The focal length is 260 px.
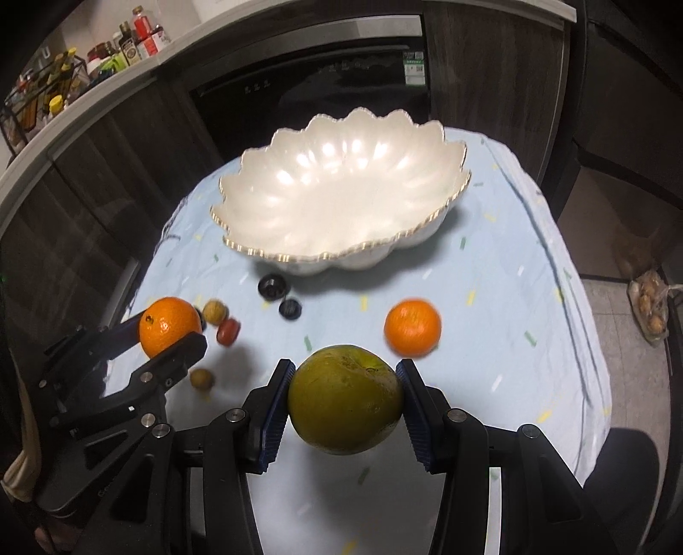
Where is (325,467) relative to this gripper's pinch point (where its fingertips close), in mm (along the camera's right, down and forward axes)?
(-16, 92, 34)

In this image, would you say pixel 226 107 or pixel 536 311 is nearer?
pixel 536 311

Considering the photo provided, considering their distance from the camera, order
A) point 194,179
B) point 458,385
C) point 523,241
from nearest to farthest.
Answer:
point 458,385
point 523,241
point 194,179

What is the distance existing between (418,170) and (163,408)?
0.334 metres

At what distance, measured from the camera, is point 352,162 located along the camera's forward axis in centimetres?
33.6

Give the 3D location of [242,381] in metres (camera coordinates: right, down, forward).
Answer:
(-0.092, 0.078, 0.213)

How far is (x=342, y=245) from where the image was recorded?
263 millimetres

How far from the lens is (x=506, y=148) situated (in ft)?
0.990

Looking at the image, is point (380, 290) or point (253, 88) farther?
point (253, 88)

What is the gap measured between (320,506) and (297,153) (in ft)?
1.351

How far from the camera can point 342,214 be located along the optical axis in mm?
290

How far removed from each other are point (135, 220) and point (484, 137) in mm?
716

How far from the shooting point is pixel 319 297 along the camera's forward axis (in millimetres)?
245

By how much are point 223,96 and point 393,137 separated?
496 mm

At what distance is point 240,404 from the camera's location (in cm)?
20.2

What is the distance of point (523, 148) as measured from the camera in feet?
1.537

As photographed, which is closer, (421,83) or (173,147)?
(421,83)

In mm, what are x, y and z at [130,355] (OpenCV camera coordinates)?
(-277, 79, 248)

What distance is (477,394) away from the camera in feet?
0.557

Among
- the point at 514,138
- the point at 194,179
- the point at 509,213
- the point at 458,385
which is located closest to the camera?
the point at 458,385

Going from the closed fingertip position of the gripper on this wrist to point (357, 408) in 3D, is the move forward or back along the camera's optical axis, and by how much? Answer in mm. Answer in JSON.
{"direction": "back", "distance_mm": 47}

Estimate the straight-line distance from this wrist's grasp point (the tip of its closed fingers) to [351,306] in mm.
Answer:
108

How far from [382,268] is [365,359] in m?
0.159

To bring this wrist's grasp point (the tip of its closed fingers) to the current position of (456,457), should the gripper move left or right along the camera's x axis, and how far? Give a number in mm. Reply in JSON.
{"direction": "right", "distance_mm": 30}

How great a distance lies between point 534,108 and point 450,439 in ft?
2.238

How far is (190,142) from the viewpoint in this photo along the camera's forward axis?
0.553 meters

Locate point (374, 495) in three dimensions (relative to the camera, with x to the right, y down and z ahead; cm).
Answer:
(2.0, 14.3, 14.7)
